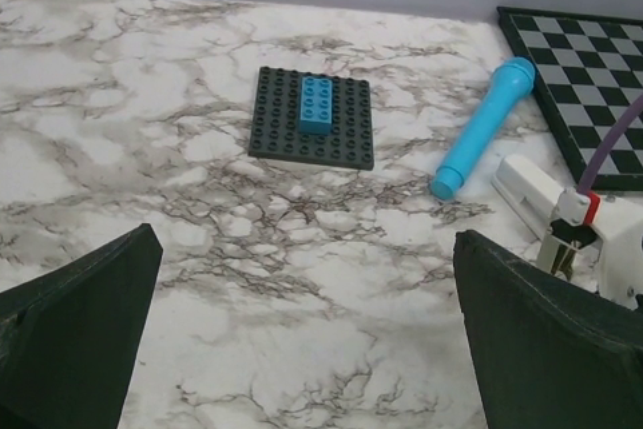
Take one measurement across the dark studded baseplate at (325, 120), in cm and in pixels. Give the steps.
True span ≈ 12.6 cm
Endpoints: (254, 111), (371, 126)
Span in pixels = √((371 - 254)² + (126 - 111)²) = 118 px
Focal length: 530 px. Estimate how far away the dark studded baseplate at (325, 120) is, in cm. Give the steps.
Depth = focal length · true span / span in pixels = 530 · 12.6 / 118 = 56.6 cm
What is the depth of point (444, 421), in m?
0.399
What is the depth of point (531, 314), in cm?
9.4
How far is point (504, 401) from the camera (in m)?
0.109
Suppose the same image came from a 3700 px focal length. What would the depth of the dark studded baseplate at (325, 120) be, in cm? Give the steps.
Depth = focal length · true span / span in pixels = 3700 · 12.6 / 118 = 395.1 cm
